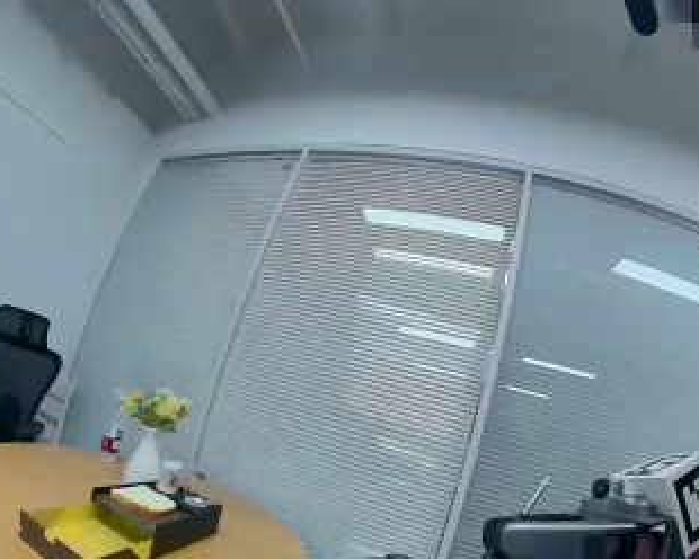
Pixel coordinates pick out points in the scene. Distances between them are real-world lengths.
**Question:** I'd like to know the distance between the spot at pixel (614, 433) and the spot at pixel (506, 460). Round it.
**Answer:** 42 cm.

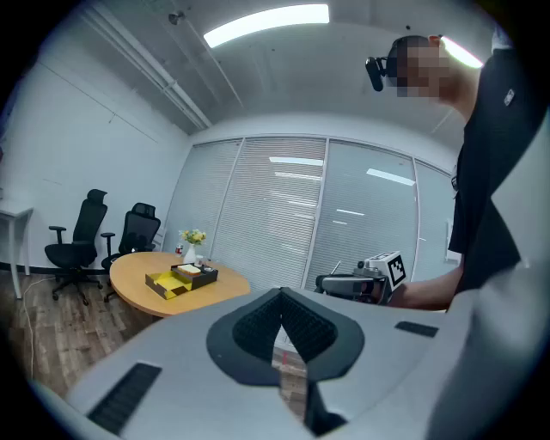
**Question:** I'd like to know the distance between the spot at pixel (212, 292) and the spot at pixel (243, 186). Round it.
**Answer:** 116 cm.

